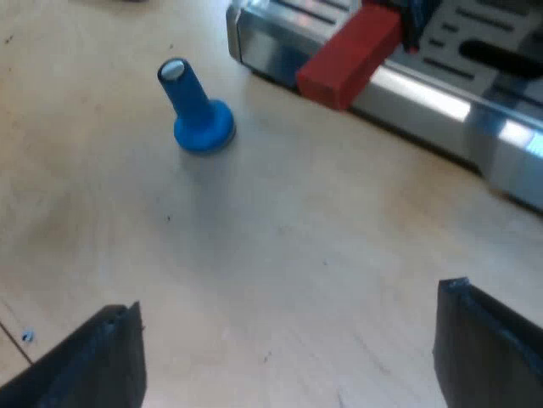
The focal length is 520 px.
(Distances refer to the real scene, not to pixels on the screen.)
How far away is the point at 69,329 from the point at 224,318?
0.11 m

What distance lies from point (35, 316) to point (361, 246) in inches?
9.48

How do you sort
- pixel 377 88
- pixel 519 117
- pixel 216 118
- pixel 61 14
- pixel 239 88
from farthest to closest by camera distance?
1. pixel 61 14
2. pixel 239 88
3. pixel 216 118
4. pixel 377 88
5. pixel 519 117

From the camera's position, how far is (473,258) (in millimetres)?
326

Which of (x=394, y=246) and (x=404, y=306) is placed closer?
(x=404, y=306)

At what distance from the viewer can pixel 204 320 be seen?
0.35m

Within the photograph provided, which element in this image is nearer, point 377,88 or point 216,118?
point 377,88

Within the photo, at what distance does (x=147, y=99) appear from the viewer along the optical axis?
472 millimetres

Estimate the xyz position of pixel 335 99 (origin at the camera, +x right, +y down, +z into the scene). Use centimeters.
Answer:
(2.3, -4.7, 21.1)

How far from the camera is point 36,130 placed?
1.594 feet

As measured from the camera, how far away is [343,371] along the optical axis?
1.016ft

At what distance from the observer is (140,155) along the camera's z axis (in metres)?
0.44

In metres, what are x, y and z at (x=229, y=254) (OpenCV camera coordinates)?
(-0.035, 0.029, 0.369)

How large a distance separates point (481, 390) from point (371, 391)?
0.22 meters

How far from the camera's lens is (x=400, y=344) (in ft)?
1.02

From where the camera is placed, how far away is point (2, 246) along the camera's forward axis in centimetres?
42.3

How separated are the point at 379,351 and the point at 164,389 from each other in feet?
0.45
